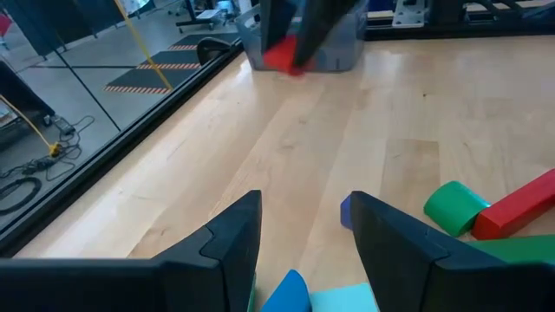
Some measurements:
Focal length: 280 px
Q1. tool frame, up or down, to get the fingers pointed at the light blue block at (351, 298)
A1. To aim directly at the light blue block at (351, 298), the end effector must shift, in its own frame, down.

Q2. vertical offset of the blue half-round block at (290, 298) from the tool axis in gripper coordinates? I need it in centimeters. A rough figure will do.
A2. In the tool frame, the vertical correction needed to align with the blue half-round block at (290, 298) is 7 centimeters down.

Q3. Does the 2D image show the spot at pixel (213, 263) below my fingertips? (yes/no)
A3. Yes.

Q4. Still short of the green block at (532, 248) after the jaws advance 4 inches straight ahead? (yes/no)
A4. no

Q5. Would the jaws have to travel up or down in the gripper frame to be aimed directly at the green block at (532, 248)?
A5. For pointing at the green block at (532, 248), the required vertical shift in the tool frame is down.

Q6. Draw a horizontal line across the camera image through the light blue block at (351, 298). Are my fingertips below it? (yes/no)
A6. No.

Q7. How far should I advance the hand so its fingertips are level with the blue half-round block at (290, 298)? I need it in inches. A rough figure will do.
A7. Along the tool axis, the blue half-round block at (290, 298) sits beyond the tool tip by 1 inch.

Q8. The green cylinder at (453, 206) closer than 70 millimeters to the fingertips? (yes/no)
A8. no

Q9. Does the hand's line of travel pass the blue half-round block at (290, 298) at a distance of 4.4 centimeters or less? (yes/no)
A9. no

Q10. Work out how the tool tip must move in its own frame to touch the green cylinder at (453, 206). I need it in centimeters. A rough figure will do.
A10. The TCP reaches the green cylinder at (453, 206) after a tool-frame translation of 11 centimeters to the right, 4 centimeters down and 8 centimeters forward.

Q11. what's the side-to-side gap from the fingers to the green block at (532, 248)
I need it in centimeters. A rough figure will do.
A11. Laterally, the green block at (532, 248) lies away from the gripper tips by 15 centimeters to the right.

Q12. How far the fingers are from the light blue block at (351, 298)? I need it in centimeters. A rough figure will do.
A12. Measured at the fingertips, my distance to the light blue block at (351, 298) is 9 centimeters.

